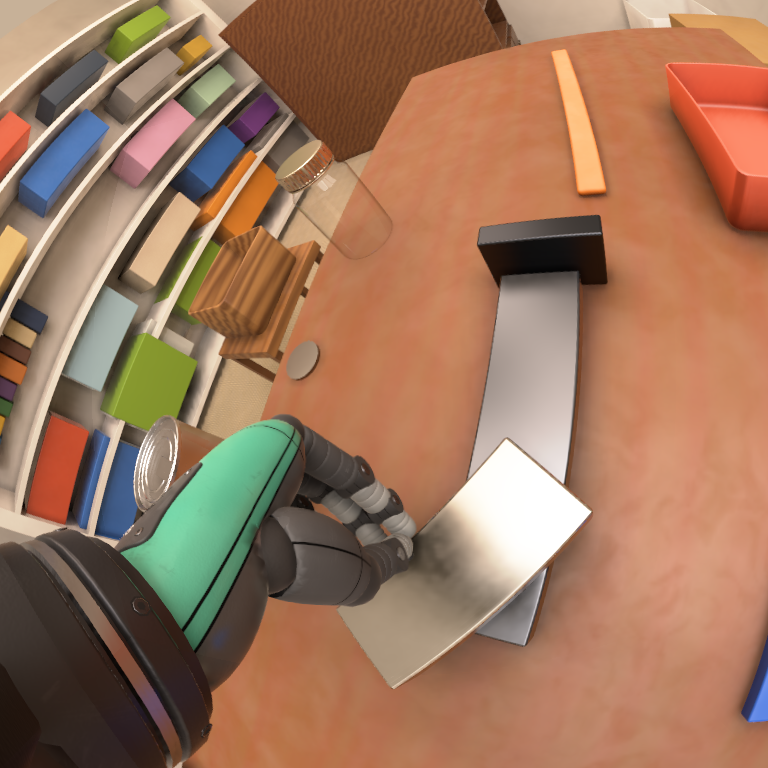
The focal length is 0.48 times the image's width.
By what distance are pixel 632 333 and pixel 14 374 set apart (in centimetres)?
211.5

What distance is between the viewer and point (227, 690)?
258mm

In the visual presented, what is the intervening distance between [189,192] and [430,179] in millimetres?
2181

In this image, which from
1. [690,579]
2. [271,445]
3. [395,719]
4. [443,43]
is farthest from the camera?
[443,43]

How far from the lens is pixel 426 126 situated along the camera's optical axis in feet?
1.546

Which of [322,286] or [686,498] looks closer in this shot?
[686,498]

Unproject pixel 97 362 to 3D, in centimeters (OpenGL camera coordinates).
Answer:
(-137.9, 10.3, -142.0)

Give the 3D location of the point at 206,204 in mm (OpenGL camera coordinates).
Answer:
(-1094, 1106, -1930)

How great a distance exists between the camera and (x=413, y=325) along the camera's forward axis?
32.0 cm

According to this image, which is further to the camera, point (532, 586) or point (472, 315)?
point (472, 315)

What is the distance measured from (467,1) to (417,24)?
0.998 feet

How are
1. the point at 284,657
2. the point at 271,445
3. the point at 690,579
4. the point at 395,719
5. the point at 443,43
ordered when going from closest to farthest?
the point at 271,445 < the point at 690,579 < the point at 395,719 < the point at 284,657 < the point at 443,43

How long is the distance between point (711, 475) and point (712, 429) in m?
0.028

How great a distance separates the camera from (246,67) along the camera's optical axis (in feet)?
6.152

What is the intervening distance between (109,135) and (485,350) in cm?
252.3

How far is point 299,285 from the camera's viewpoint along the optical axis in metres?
1.167

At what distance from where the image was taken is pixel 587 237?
202mm

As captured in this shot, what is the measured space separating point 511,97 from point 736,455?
1.704 ft

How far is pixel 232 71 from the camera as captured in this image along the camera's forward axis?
6.259 feet

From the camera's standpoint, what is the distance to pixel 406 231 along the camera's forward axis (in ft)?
1.249

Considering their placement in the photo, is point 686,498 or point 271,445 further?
point 686,498

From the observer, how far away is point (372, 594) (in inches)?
4.65

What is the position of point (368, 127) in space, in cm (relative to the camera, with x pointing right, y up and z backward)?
(-10.2, 169.4, -205.4)
